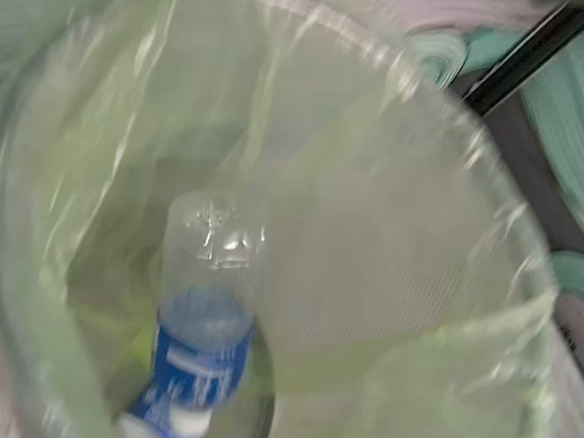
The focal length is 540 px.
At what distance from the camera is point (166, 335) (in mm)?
359

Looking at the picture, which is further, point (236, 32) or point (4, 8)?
point (4, 8)

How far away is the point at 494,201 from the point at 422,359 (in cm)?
8.9

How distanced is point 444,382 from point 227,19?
0.680ft

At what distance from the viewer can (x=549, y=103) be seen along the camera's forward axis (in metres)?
0.76

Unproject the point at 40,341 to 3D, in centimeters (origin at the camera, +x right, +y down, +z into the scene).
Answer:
(-7.9, 3.6, 16.4)

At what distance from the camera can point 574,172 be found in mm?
750

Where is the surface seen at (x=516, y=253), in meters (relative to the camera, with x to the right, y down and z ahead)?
(0.114, 0.017, 0.291)

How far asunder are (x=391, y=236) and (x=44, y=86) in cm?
22.3

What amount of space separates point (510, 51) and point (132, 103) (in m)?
0.67

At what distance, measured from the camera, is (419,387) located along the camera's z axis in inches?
11.45

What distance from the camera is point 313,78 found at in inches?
12.98

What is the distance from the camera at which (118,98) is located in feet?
0.81

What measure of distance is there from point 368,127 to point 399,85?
1.22 inches

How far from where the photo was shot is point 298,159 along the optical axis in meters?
0.38

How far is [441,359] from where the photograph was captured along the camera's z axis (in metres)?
0.29

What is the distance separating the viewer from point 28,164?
19.5 centimetres

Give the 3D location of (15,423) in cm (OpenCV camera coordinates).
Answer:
(-20.8, 14.3, 39.1)

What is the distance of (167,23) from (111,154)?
65 mm
